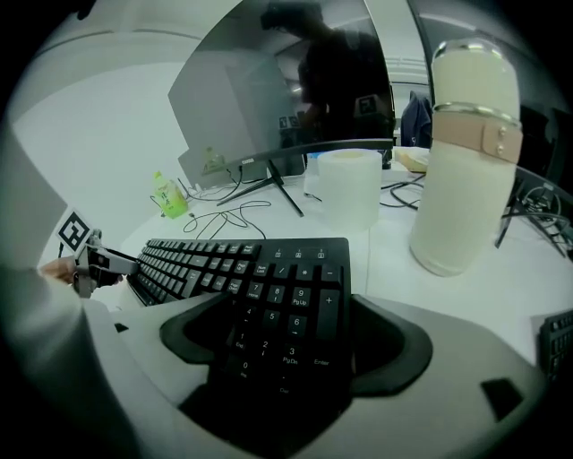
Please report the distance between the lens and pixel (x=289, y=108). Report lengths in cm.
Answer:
19.5 cm
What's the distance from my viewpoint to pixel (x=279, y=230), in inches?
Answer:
10.0 in
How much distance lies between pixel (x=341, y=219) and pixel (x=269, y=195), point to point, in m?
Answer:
0.253 m
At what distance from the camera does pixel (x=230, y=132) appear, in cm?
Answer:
29.0 cm
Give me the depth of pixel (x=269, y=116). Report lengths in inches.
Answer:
8.7 in
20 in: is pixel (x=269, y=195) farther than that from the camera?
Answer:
no
